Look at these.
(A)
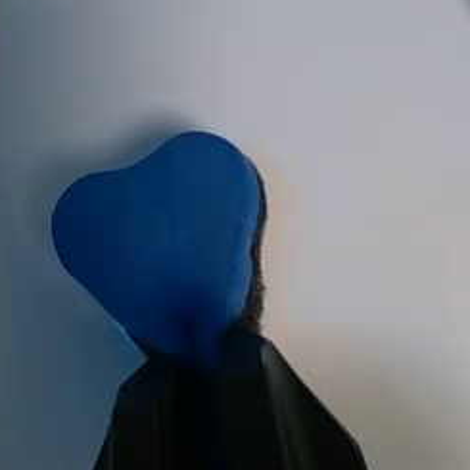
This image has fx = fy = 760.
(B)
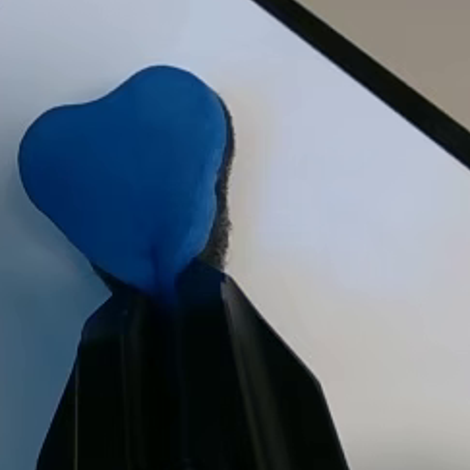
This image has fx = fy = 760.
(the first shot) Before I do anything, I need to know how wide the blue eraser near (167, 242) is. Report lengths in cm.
roughly 3.7 centimeters
